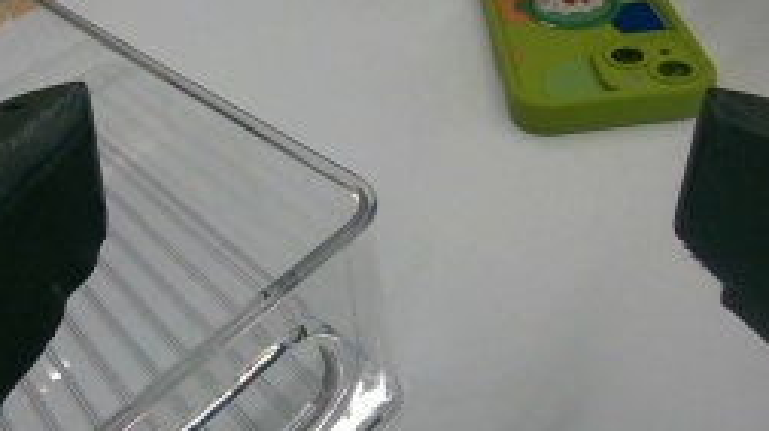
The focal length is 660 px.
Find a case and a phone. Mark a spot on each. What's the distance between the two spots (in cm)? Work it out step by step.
Case: at (208, 390), depth ~ 12.0 cm
Phone: at (606, 65), depth ~ 25.8 cm
Offset across the image ~ 14.9 cm
Depth offset = 25.8 - 12.0 = 13.8 cm
Straight-line distance = sqrt(offset across the image**2 + depth offset**2) = sqrt(14.9**2 + 13.8**2) = 20.3 cm
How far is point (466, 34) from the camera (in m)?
0.32
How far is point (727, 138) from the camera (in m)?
0.08
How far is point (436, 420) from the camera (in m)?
0.17
